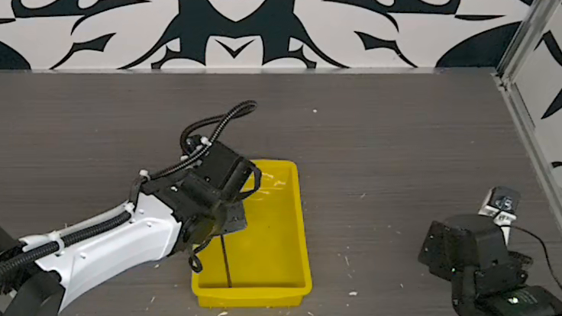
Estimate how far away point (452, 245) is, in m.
0.681
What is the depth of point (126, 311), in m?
0.917
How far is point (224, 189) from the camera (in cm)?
71.7
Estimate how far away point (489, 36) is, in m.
1.215
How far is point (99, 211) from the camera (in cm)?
58.9
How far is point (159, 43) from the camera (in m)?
1.229
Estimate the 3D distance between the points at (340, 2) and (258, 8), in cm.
16.5
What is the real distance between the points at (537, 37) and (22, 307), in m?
1.134
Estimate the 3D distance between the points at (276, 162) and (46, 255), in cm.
56.3
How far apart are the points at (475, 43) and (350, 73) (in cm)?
26.7
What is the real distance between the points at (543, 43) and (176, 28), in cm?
74.4
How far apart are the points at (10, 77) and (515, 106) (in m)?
1.090
